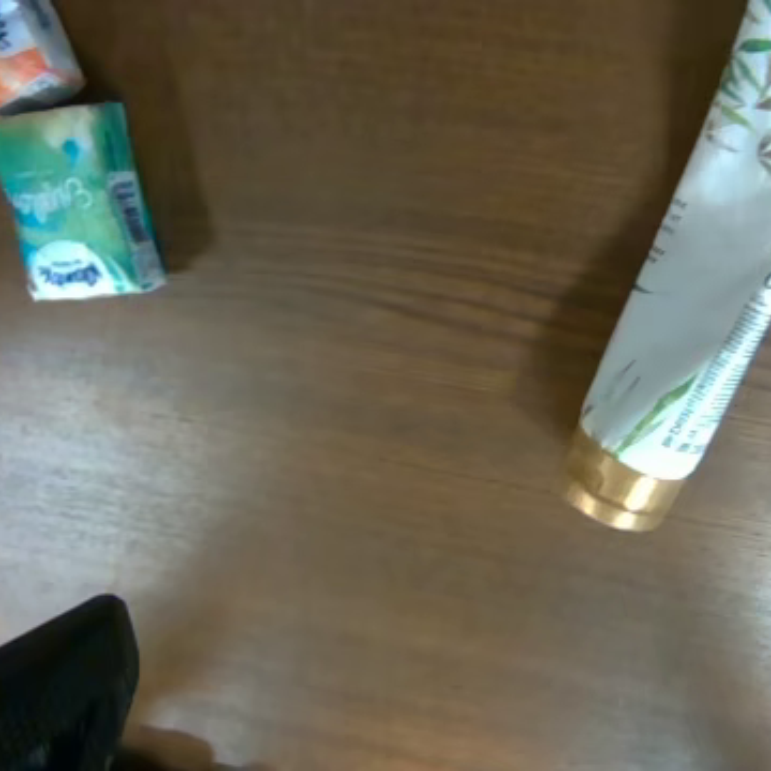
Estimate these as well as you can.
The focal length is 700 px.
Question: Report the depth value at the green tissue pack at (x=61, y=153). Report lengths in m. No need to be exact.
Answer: 0.27

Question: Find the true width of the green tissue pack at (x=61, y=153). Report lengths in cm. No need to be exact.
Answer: 5

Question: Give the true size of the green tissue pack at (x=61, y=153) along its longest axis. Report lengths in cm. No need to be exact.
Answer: 7

